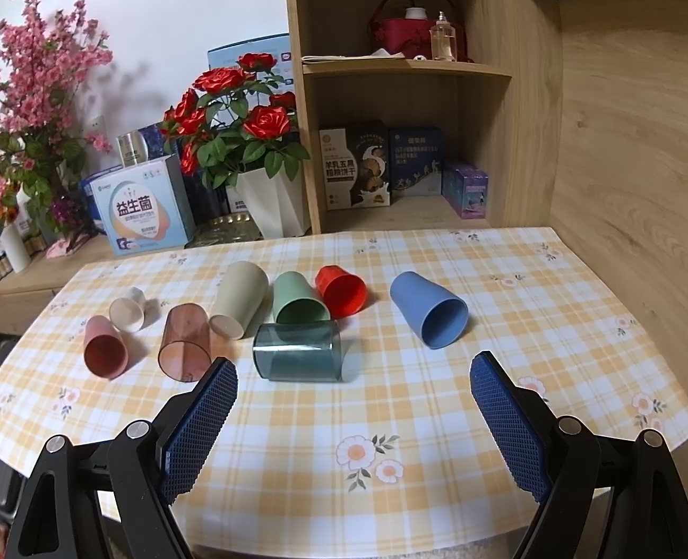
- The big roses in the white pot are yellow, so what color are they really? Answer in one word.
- Red
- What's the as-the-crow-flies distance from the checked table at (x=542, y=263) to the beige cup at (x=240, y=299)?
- ~53.8 centimetres.
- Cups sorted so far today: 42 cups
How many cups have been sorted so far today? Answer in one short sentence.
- So far today, 42 cups have been sorted.
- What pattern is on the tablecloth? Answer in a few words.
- Yellow and white checks with flowers
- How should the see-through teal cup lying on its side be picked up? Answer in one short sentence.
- Grip it gently around its sides so it doesn't roll away or crack.
